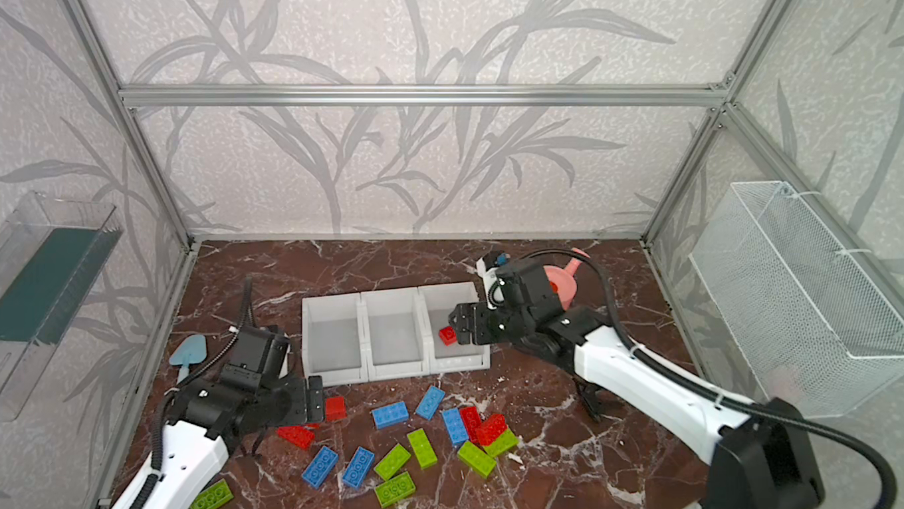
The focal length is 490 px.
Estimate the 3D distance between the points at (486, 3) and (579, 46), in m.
0.198
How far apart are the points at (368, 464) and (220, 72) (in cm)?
78.5
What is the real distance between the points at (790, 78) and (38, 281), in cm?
126.9
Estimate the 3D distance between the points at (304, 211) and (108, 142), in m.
0.432
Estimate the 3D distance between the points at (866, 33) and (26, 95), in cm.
125.7
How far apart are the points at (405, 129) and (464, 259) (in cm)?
33.8
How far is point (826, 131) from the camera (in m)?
0.778
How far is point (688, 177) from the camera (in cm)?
109.6
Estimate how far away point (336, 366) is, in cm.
97.1
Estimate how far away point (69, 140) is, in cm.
85.5
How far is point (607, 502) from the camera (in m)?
0.836
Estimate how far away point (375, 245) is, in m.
1.216
